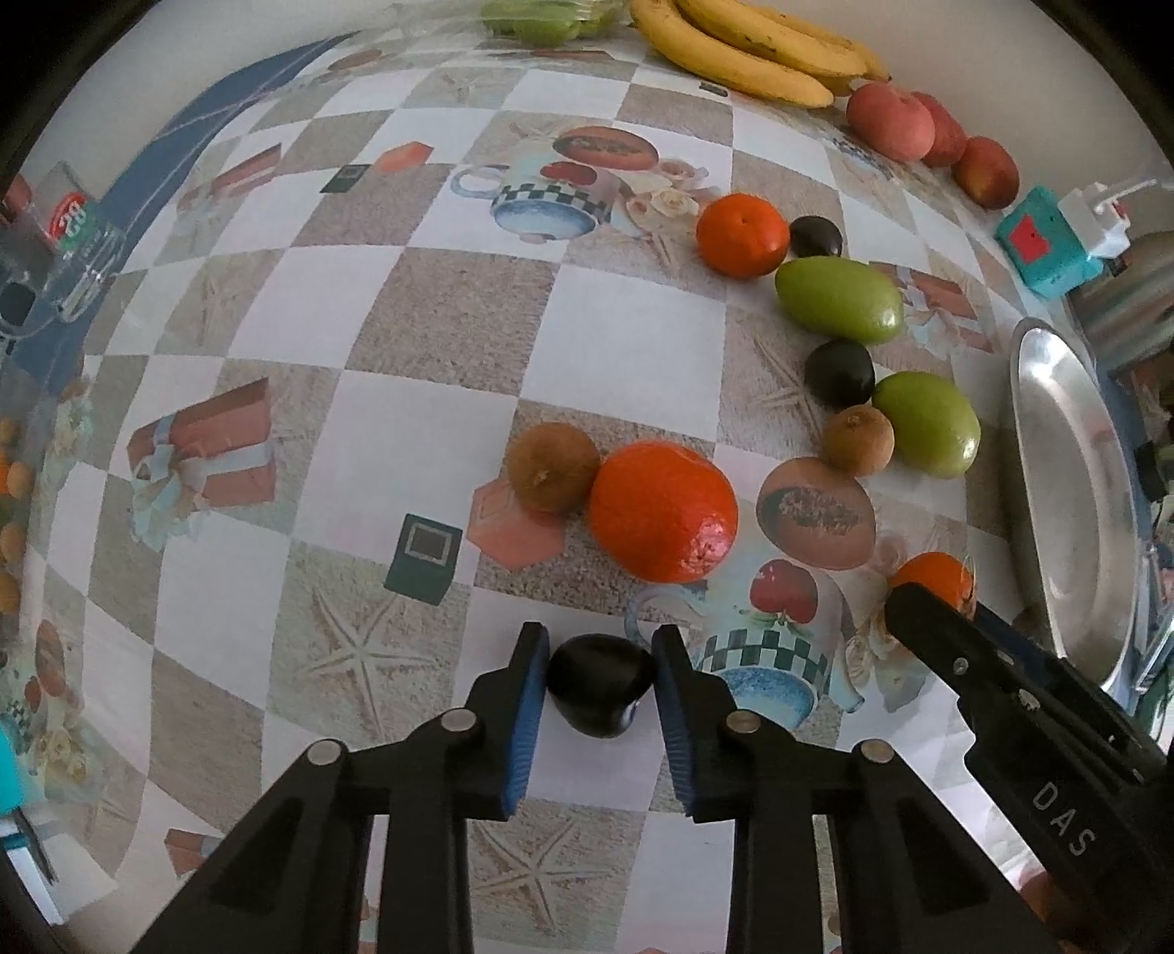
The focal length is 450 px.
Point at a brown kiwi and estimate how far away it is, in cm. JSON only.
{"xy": [552, 467], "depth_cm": 11.9}
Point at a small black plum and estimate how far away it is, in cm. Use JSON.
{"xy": [600, 685], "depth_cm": 10.6}
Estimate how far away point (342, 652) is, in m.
0.122
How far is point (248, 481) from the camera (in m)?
0.127
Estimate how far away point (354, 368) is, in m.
0.138
